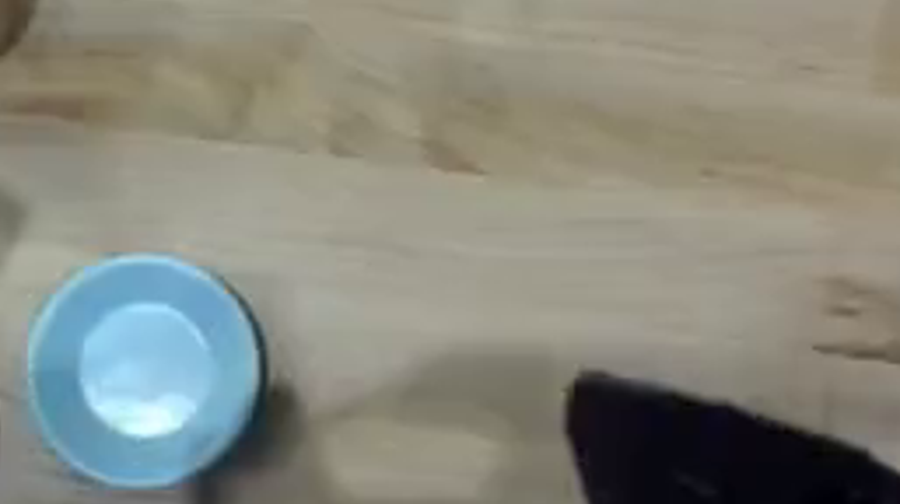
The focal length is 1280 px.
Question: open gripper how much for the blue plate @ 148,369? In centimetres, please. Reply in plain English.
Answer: The span of the blue plate @ 148,369 from edge to edge is 7.8 cm.

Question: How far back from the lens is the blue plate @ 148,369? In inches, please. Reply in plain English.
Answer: Looking through the camera, the blue plate @ 148,369 is about 17.0 in away.

